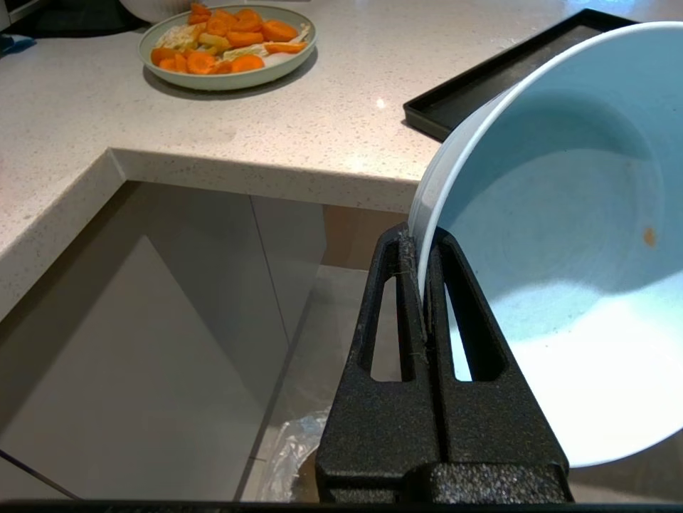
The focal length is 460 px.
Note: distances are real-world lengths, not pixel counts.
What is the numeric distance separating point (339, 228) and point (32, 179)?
1124 millimetres

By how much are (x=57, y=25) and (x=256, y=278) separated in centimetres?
46.1

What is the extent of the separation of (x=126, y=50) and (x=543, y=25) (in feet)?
1.77

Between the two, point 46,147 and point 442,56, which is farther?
point 442,56

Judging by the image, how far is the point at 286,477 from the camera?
0.72 meters

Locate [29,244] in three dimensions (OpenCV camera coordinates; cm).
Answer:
(-23.8, -0.9, 37.3)

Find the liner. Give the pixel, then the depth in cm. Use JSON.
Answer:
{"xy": [294, 449], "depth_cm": 74.1}

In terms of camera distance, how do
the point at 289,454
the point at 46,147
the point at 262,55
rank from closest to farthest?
the point at 46,147 < the point at 262,55 < the point at 289,454

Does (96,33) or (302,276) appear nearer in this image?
(96,33)

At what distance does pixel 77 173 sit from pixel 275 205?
0.52 meters

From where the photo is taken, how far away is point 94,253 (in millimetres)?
464

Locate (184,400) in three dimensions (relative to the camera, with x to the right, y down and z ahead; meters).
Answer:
(-0.220, 0.204, 0.666)

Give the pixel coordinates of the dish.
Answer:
(621, 236)

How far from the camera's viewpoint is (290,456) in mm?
735

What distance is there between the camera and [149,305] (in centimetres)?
56.0

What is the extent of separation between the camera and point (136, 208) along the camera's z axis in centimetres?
51.5

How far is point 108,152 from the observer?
44.4 cm

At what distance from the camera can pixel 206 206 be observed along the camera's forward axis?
0.66 metres

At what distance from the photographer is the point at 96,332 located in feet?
1.57
